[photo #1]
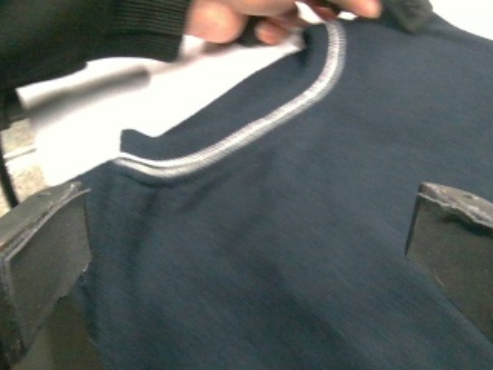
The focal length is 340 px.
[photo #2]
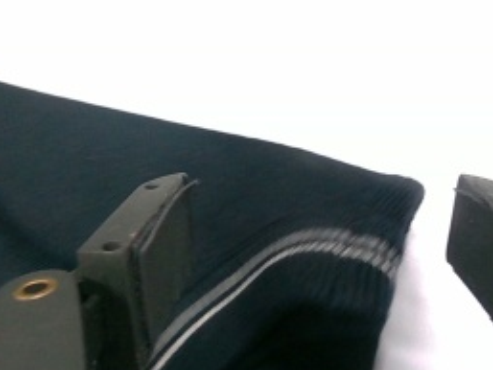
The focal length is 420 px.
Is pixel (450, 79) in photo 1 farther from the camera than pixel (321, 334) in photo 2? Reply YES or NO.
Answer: YES
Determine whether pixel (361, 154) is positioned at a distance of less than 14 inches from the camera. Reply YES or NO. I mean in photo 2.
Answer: YES
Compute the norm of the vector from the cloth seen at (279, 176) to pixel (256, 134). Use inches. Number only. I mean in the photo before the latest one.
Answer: 1.1
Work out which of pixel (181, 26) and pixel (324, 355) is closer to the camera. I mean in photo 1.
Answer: pixel (324, 355)
